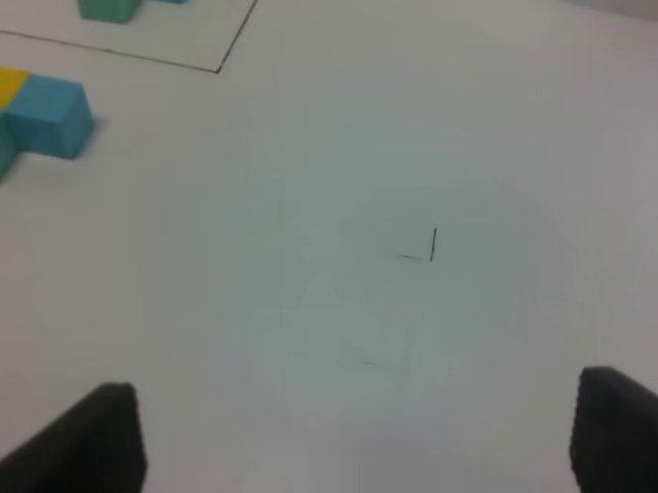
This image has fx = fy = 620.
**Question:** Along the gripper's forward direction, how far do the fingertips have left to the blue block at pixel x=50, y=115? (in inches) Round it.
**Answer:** Still 13 inches.

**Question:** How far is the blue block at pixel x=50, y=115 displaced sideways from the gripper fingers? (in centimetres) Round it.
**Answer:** Just about 18 centimetres left.

